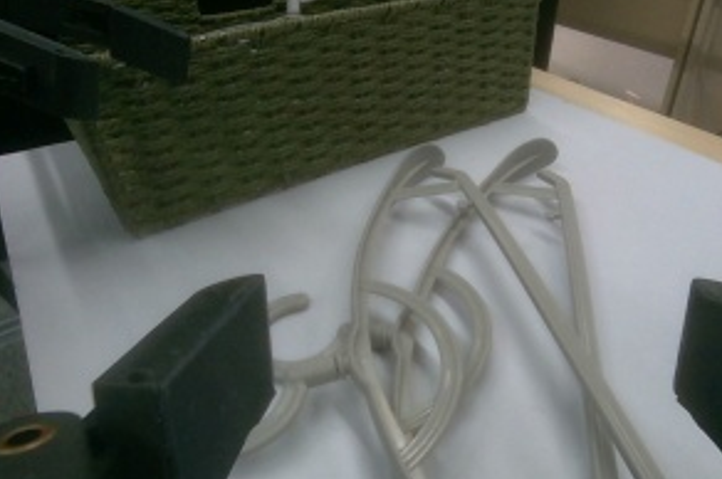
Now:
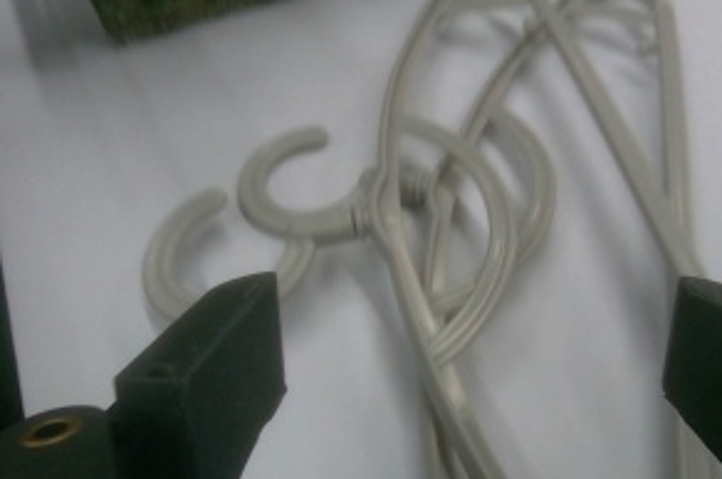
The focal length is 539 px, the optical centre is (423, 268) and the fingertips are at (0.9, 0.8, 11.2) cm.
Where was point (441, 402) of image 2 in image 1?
out of view
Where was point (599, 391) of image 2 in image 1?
out of view
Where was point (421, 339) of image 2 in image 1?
[394, 450]
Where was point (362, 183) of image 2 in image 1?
[340, 335]
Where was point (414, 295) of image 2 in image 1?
[386, 417]
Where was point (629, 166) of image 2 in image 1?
[542, 306]
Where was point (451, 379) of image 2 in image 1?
[419, 478]
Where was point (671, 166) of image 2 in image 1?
[577, 304]
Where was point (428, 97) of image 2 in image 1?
[388, 264]
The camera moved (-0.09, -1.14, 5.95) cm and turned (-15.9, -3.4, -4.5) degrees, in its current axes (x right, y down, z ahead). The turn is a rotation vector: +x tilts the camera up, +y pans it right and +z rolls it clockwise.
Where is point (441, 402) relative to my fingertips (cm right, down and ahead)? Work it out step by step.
In image 1: out of view, so can't triangulate
Depth by eye ≈ 16.5 cm
Right of the camera = (x − centre x) × depth / focal length = (441 − 423) × 16.5 / 539 = 0.6 cm
Down from the camera = (y − centre y) × depth / focal length = (402 − 268) × 16.5 / 539 = 4.1 cm
Offset = (right, down, depth) − fingertips = (0.6, 4.1, 16.5) − (0.9, 0.8, 11.2) = (-0.3, 3.3, 5.3) cm
Between the fingers? no
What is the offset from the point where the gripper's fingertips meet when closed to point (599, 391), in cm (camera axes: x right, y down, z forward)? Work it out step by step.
In image 1: out of view, so can't triangulate
Depth by eye ≈ 17.9 cm
Right of the camera = (x − centre x) × depth / focal length = (599 − 423) × 17.9 / 539 = 5.8 cm
Down from the camera = (y − centre y) × depth / focal length = (391 − 268) × 17.9 / 539 = 4.1 cm
Offset = (right, down, depth) − fingertips = (5.8, 4.1, 17.9) − (0.9, 0.8, 11.2) = (4.9, 3.3, 6.7) cm
Between the fingers? no
